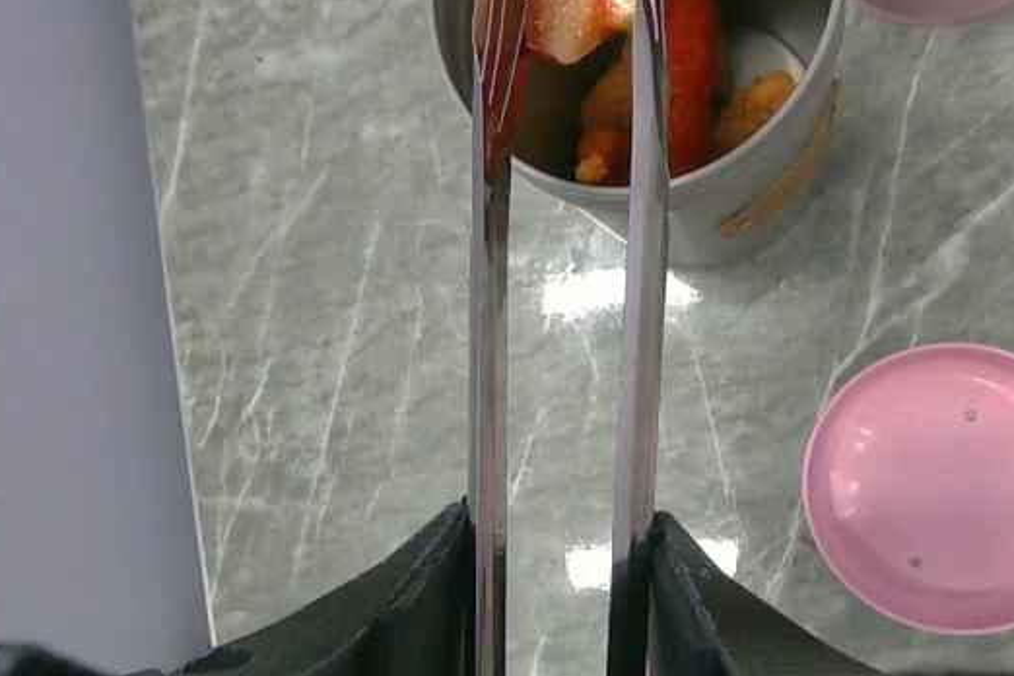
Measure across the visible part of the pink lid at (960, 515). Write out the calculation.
Real size ≈ 11.1 cm
Opposite edges: (960, 344), (960, 632)
Apparent size = 632 − 344 = 288 px
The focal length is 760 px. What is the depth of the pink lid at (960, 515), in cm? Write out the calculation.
Distance = focal length × real size / apparent size = 760 × 11.1 / 288 = 29.3 cm
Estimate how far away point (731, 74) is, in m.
0.31
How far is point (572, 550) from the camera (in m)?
0.37
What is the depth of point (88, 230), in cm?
39.9
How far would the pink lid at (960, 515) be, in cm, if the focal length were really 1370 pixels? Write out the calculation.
Distance = focal length × real size / apparent size = 1370 × 11.1 / 288 = 52.8 cm
